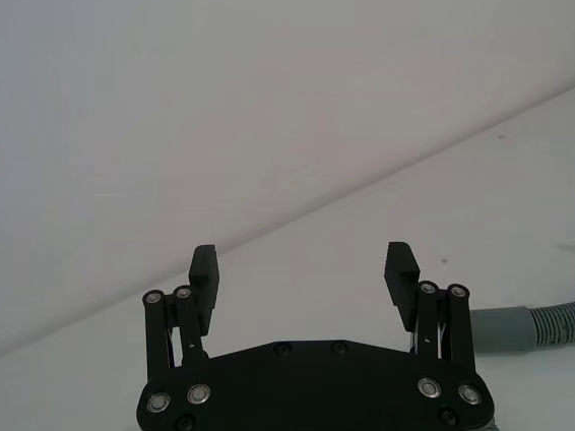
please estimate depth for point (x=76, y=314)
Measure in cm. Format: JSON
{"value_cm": 33.4}
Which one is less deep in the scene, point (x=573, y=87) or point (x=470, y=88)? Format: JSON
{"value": "point (x=470, y=88)"}
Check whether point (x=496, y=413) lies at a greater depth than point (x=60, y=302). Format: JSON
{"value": false}
